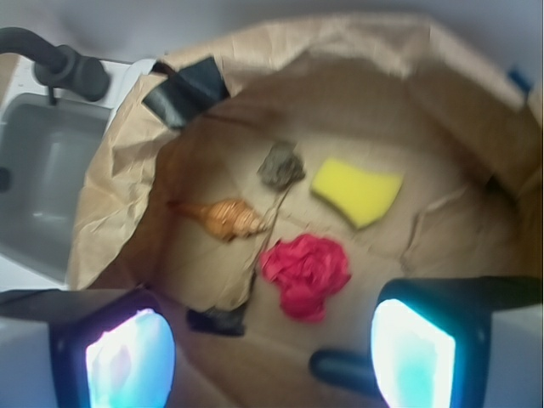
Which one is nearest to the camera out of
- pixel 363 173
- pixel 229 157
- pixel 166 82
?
pixel 166 82

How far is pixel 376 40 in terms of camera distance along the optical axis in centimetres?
13.5

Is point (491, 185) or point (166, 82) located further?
point (491, 185)

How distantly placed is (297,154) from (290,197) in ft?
0.116

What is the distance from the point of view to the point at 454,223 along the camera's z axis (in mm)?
204

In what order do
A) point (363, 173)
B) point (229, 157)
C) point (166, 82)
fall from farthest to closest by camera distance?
point (229, 157), point (363, 173), point (166, 82)

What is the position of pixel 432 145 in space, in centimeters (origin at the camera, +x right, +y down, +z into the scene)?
(13.1, -4.7, 20.5)

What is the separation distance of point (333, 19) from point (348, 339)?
213 millimetres

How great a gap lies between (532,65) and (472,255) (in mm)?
138

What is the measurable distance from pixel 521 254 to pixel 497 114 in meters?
0.112

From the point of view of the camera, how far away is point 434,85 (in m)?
0.143

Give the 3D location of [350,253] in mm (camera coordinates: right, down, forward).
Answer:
(71, 35, 215)

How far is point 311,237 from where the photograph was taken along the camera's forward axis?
0.650 feet

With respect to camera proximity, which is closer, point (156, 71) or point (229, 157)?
point (156, 71)

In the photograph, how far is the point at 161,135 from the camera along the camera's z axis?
13.4cm

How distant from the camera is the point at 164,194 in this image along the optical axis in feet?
0.787

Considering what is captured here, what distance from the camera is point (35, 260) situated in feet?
0.969

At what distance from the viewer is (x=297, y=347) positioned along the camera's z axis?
0.219 meters

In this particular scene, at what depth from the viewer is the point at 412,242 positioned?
0.207 meters

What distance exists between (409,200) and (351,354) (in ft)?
0.408

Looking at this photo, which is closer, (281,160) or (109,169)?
(109,169)

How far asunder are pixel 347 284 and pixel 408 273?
0.046 m

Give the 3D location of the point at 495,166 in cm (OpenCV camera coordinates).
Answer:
(13.7, -2.4, 15.1)
